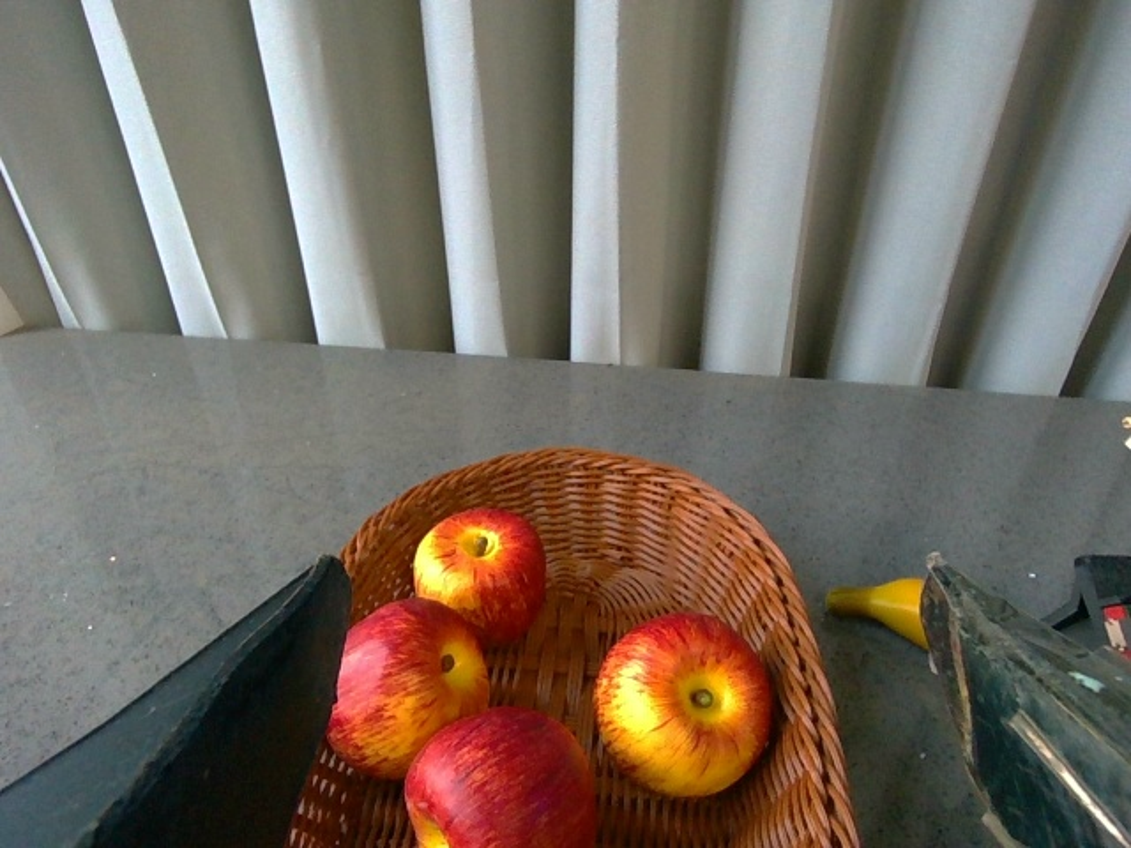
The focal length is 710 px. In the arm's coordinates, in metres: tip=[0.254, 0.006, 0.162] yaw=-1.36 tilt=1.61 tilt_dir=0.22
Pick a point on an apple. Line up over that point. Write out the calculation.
Apple: pixel (504, 778)
Spot straight below the gripper: below the picture
Offset right in the picture: about -0.026 m
Offset up in the picture: about 0.072 m
Picture right, in the arm's axes = (cos(yaw), sin(yaw)) = (cos(-1.36), sin(-1.36)) = (0.209, -0.978)
Picture up, in the arm's axes = (-sin(yaw), cos(yaw)) = (0.978, 0.209)
Move = offset right * picture right + offset up * picture up = -0.026 * (0.209, -0.978) + 0.072 * (0.978, 0.209) = (0.065, 0.040) m
Goal = tip + move = (0.254, 0.006) + (0.065, 0.040) = (0.319, 0.046) m
Distance to move = sqrt(0.065^2 + 0.040^2) = 0.076 m
Lined up to begin with (within 0.02 m)? 0.076 >= 0.02, so no
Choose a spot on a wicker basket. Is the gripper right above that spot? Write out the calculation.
Wicker basket: pixel (645, 543)
Spot straight below the gripper: below the picture
Offset right in the picture: about 0.044 m
Offset up in the picture: about 0.269 m
Picture right, in the arm's axes = (cos(yaw), sin(yaw)) = (cos(-1.36), sin(-1.36)) = (0.209, -0.978)
Picture up, in the arm's axes = (-sin(yaw), cos(yaw)) = (0.978, 0.209)
Move = offset right * picture right + offset up * picture up = 0.044 * (0.209, -0.978) + 0.269 * (0.978, 0.209) = (0.272, 0.013) m
Goal = tip + move = (0.254, 0.006) + (0.272, 0.013) = (0.526, 0.019) m
Distance to move = sqrt(0.272^2 + 0.013^2) = 0.272 m
Lined up (within 0.02 m)? 0.272 >= 0.02, so no
